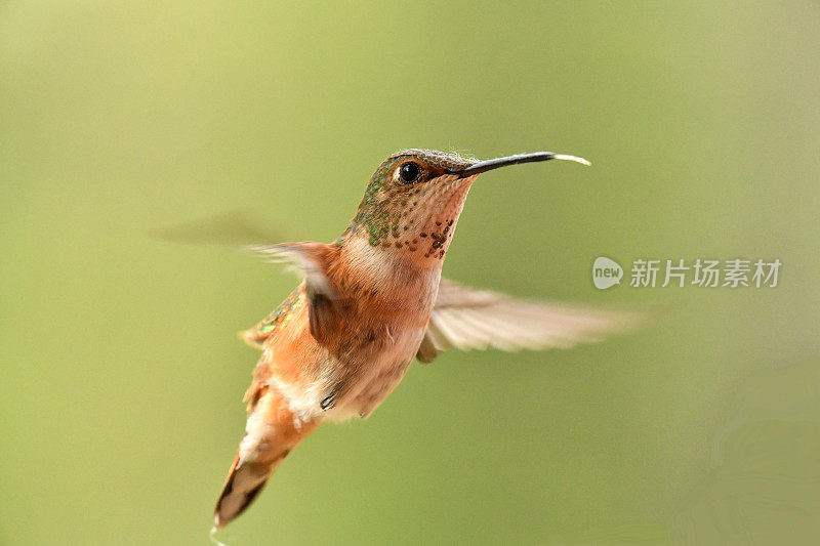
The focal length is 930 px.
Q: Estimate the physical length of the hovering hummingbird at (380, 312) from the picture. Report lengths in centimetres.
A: about 7.8 centimetres
